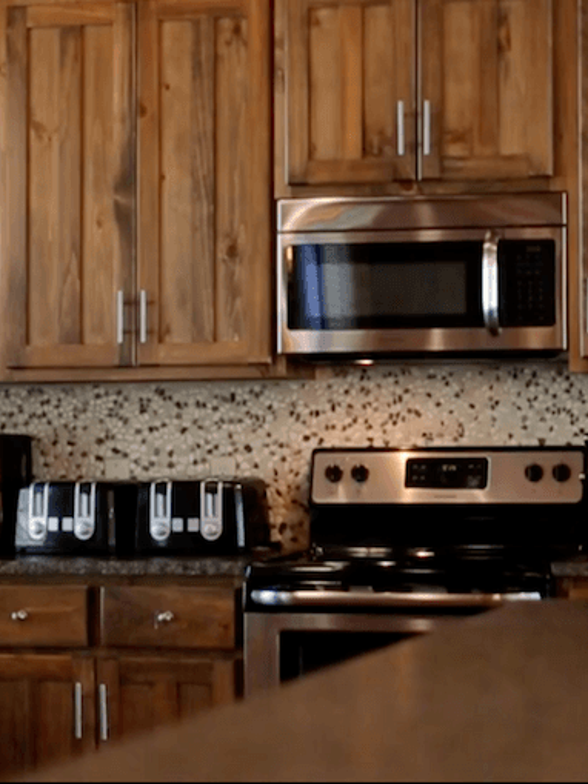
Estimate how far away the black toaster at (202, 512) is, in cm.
415.6
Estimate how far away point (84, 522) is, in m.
4.184
